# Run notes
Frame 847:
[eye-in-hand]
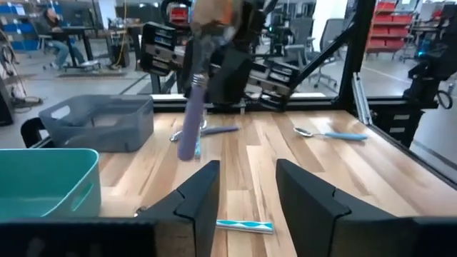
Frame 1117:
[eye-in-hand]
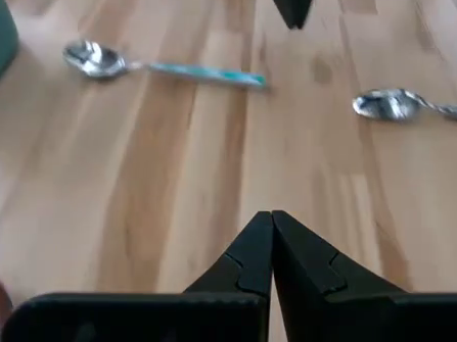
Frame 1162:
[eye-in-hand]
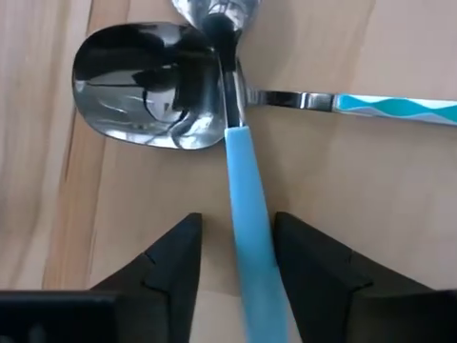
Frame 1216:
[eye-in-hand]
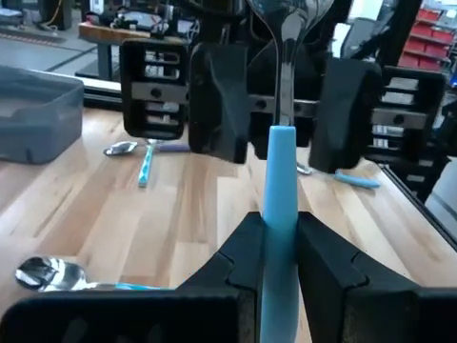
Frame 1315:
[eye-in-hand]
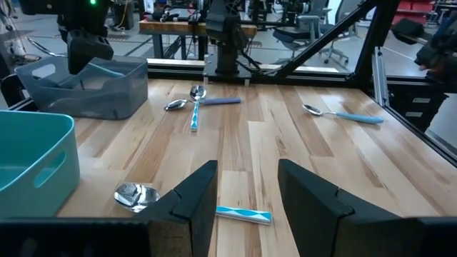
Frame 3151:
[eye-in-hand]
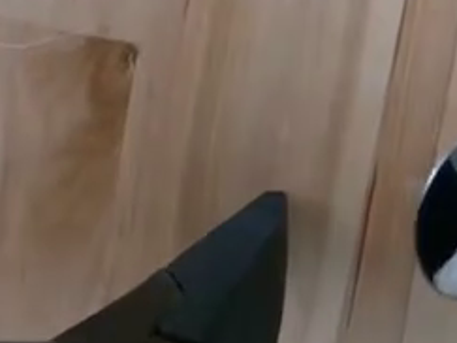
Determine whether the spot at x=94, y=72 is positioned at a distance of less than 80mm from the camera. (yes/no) no
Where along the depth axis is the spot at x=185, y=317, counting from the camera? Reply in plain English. It's 64mm away.
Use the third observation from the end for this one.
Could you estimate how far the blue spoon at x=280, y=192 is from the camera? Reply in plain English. Estimated at 99mm.
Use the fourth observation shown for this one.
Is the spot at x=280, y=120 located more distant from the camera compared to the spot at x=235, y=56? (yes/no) no
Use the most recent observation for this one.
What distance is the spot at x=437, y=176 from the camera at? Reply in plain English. Estimated at 109mm.
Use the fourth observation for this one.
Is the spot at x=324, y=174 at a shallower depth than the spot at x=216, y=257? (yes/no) no
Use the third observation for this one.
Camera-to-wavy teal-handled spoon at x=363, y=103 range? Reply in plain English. That's 95mm.
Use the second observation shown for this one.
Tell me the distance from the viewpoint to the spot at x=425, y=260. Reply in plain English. Roughly 194mm.
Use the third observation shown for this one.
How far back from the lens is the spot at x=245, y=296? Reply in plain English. The camera is 98mm from the spot at x=245, y=296.
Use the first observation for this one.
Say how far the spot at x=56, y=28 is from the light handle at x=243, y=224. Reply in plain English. Around 5251mm, point to point.
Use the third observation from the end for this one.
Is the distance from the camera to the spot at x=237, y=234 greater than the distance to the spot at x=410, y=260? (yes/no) no
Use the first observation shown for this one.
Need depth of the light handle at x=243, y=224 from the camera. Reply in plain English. Roughly 289mm from the viewpoint.
